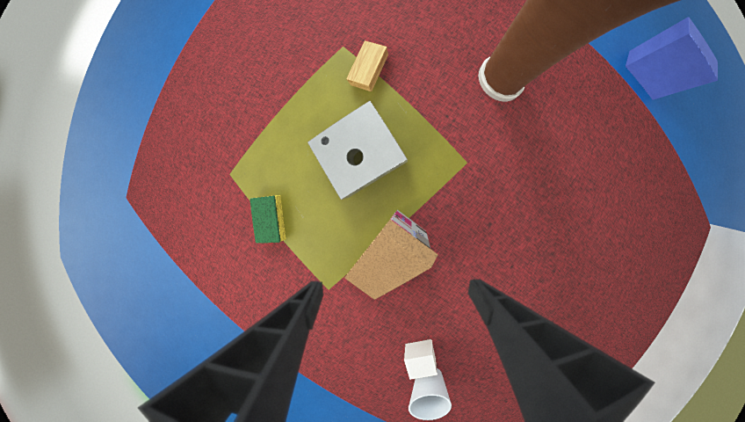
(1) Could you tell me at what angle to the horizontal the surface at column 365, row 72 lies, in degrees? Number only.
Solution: 0
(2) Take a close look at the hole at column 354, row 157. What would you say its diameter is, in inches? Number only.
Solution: 1.1
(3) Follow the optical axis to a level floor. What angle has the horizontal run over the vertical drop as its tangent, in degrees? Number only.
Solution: 11
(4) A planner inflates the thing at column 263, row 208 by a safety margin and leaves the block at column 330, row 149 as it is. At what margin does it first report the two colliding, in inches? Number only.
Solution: 4.7
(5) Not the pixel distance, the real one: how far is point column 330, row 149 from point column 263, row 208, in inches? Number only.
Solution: 7.2
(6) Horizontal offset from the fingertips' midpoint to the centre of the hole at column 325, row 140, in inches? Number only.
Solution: 7.2
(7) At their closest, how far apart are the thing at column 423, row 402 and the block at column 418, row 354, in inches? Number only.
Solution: 0.5
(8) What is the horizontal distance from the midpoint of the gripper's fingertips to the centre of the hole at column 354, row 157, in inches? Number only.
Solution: 5.0
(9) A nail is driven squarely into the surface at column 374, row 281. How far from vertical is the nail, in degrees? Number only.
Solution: 47
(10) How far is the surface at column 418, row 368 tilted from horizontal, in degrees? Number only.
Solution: 0
